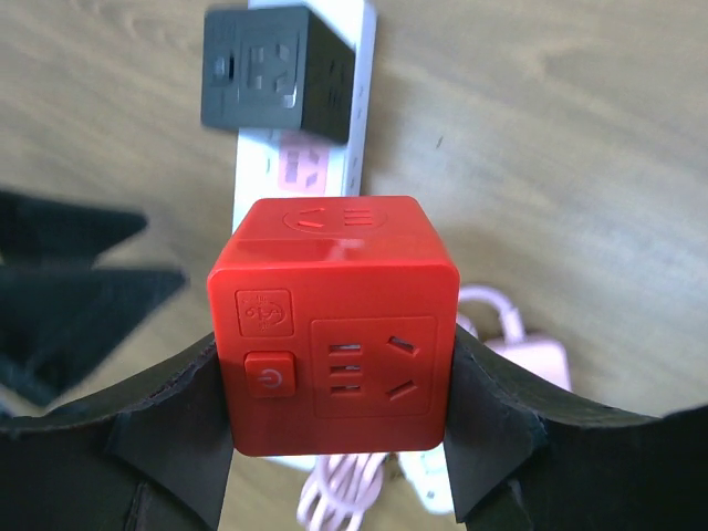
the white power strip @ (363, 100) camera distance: 10.7 inches
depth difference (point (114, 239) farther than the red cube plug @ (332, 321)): 7.1 inches
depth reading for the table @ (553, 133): 9.7 inches
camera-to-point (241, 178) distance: 11.2 inches
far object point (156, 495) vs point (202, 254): Point (202, 254)
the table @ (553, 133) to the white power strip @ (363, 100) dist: 4.5 inches
